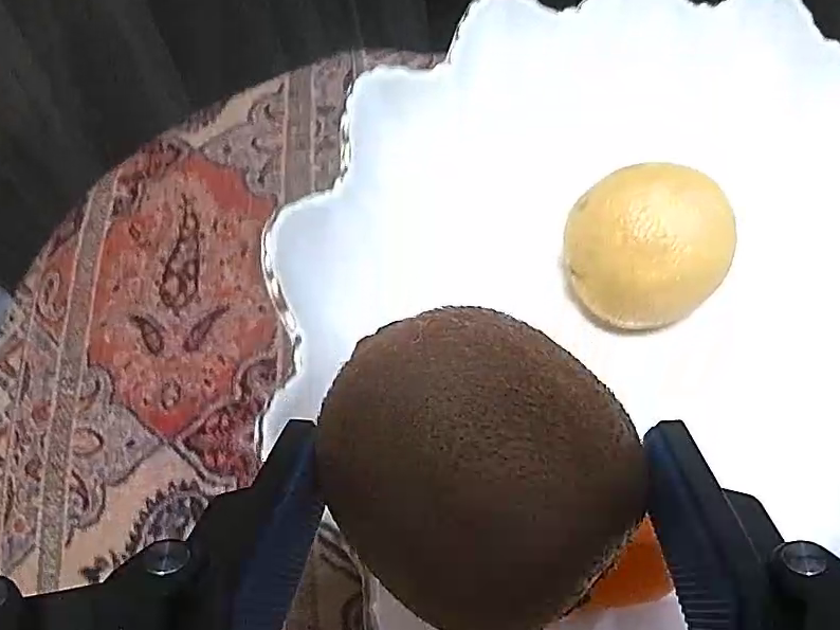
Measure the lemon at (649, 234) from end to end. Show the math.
Real size ≈ 5.7 cm
Endpoints: (649, 162), (649, 331)
Size in the image = 331 − 162 = 169 px
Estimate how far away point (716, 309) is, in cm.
23.6
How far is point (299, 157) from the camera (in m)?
0.29
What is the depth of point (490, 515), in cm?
8.8
